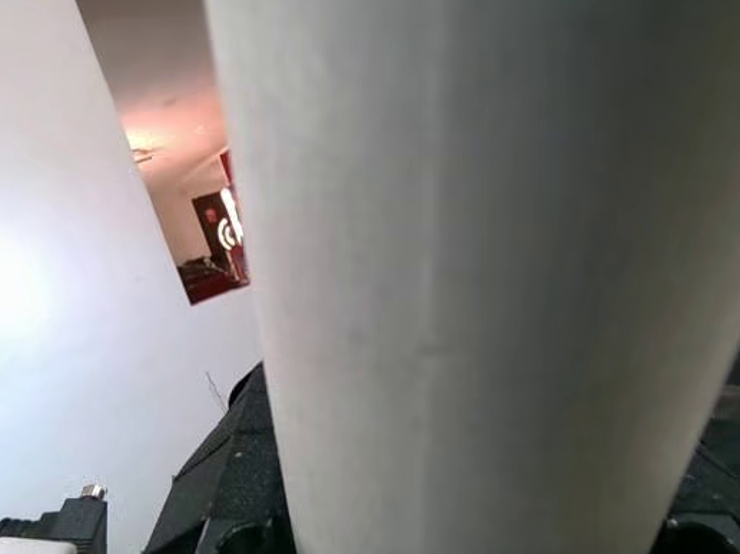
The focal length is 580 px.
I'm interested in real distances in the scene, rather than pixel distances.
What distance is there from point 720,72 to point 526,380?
0.089 ft

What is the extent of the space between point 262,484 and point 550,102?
1.87 inches

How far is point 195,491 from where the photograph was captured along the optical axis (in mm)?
65

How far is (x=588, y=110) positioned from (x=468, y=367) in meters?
0.022

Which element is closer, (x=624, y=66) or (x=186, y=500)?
(x=624, y=66)

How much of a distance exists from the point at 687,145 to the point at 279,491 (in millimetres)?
50

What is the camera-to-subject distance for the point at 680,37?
4.0cm

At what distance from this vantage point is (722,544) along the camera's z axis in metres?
0.058

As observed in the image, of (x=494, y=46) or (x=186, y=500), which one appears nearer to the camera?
(x=494, y=46)

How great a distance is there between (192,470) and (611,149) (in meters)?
0.058

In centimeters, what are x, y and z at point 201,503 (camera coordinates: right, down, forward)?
(-1.8, 2.4, 6.2)

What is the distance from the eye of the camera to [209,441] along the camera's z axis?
7.4 cm

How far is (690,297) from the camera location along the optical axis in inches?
1.85

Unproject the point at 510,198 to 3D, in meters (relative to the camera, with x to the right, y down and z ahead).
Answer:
(0.010, -0.006, 0.043)

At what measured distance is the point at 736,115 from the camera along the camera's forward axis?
43 mm

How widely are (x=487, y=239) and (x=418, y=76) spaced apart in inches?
0.51

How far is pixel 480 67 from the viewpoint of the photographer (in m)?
0.041

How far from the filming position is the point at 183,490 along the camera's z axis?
2.62 inches

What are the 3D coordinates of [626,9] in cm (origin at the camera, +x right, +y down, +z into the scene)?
(1.7, -1.8, 3.9)

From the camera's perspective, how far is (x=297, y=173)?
4.9 centimetres
